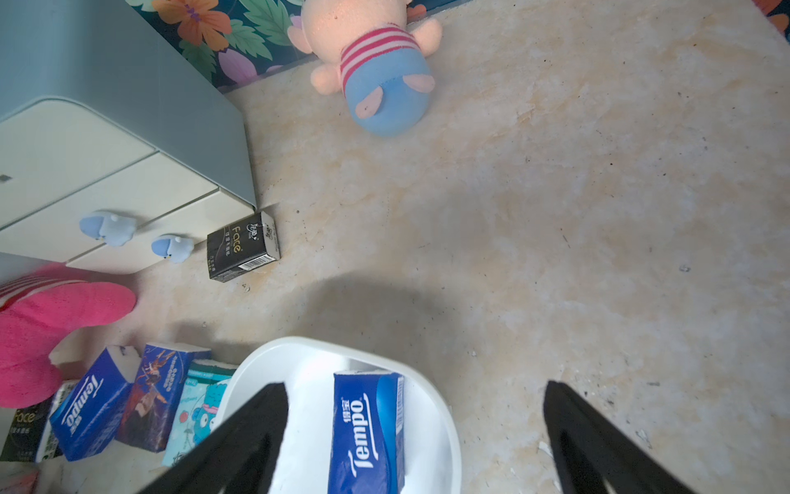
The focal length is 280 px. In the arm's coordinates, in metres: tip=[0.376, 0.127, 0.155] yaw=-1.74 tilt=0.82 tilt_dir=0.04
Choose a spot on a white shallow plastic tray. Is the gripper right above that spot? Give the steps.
White shallow plastic tray: at (300, 362)
Going straight down, the gripper lands at: (442, 368)
Offset right in the image ≈ -0.112 m
Offset up in the image ≈ 0.003 m
Image right, in the arm's axes = (cos(yaw), sin(yaw)) = (cos(-1.74), sin(-1.74)) = (-0.168, -0.986)
Image up, in the arm's axes = (-sin(yaw), cos(yaw)) = (0.986, -0.168)
Move = offset right · image right + offset up · image up = -0.112 · (-0.168, -0.986) + 0.003 · (0.986, -0.168) = (0.022, 0.110) m
New position = tip + move = (0.376, 0.127) + (0.022, 0.110) = (0.398, 0.237) m
Length of the move = √(0.022² + 0.110²) = 0.112 m
Lined up (within 0.02 m)? 0.112 ≥ 0.02, so no
